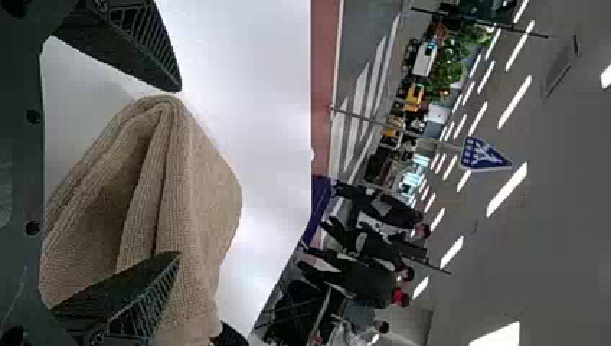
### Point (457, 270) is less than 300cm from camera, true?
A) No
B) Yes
A

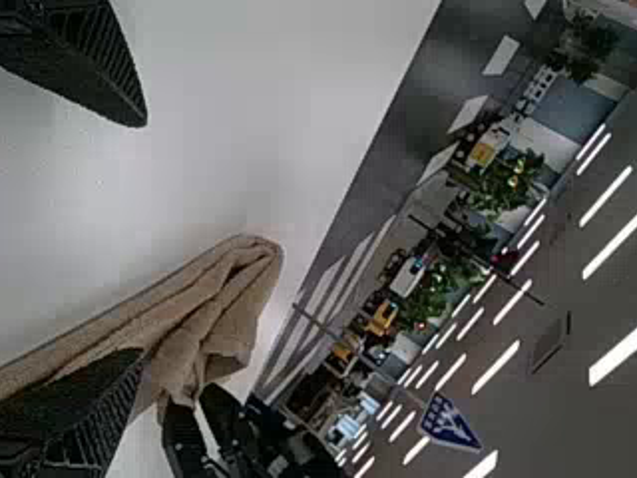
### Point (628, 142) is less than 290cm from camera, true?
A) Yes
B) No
B

